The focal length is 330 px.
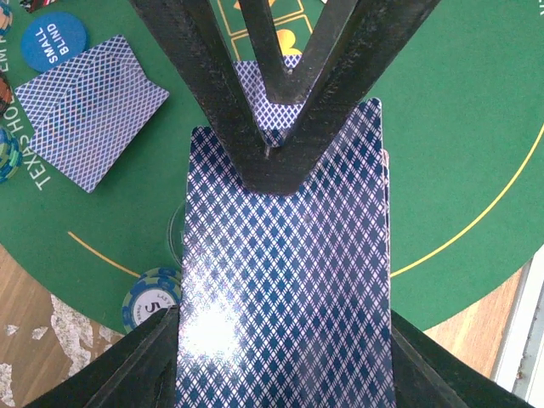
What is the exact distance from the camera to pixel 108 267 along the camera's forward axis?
0.21 m

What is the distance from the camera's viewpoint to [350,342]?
77 millimetres

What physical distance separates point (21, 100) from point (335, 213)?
0.25 meters

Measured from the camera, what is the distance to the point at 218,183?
3.48 inches

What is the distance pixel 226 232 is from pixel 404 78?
191 millimetres

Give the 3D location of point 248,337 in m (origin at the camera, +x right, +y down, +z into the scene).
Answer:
(-0.006, 0.033, 0.083)

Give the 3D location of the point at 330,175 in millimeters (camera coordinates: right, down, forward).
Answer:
(15, -8, 86)

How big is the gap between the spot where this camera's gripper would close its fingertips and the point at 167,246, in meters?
0.14

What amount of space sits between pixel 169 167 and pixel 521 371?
247 mm

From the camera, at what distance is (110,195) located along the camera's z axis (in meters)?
0.22

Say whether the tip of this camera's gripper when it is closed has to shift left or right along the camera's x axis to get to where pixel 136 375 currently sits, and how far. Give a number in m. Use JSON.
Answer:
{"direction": "left", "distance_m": 0.025}

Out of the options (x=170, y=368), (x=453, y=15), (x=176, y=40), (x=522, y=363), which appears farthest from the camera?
(x=453, y=15)

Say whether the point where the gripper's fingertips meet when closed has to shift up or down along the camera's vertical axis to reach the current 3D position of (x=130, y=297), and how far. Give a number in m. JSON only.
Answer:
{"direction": "down", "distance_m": 0.020}

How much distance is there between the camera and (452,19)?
22.6 cm

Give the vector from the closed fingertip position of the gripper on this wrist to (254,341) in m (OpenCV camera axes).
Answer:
(-0.005, -0.001, -0.012)

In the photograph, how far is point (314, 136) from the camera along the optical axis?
0.235 ft

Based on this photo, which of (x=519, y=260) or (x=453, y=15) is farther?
(x=453, y=15)

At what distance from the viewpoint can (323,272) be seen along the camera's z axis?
82 mm

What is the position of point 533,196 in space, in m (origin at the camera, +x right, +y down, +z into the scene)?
(0.163, -0.007, 0.205)

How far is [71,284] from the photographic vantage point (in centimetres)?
21.2

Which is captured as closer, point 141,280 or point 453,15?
point 141,280

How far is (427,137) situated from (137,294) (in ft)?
0.68

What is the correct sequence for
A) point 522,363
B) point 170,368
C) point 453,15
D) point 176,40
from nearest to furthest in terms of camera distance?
1. point 176,40
2. point 170,368
3. point 522,363
4. point 453,15

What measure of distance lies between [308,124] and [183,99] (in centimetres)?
18.2

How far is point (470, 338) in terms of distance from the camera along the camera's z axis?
0.642 ft

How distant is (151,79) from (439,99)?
0.20 metres
